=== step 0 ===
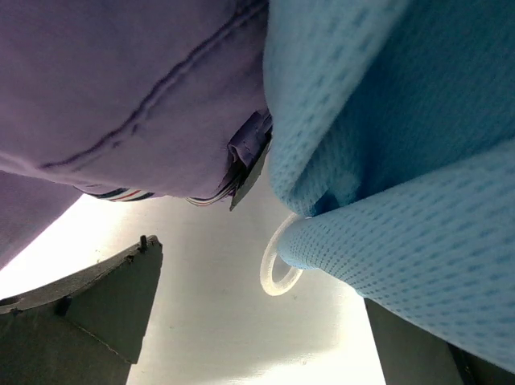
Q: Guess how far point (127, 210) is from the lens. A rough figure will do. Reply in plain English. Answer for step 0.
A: It's roughly 166 millimeters from the lens.
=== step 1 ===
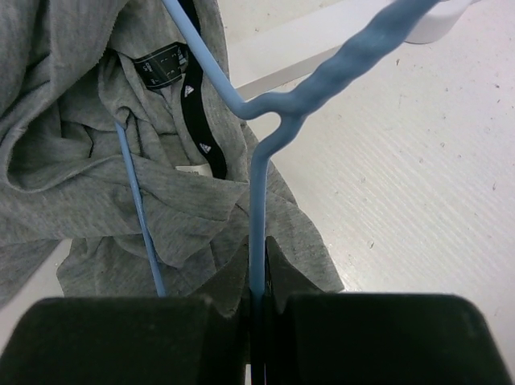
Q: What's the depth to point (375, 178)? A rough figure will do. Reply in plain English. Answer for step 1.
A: Around 199 millimeters.
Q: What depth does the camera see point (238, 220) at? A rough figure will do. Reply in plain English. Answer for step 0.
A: It's roughly 175 millimeters from the lens.
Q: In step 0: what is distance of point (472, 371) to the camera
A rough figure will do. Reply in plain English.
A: Around 69 millimeters.
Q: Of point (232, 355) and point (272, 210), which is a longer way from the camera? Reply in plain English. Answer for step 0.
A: It's point (272, 210).
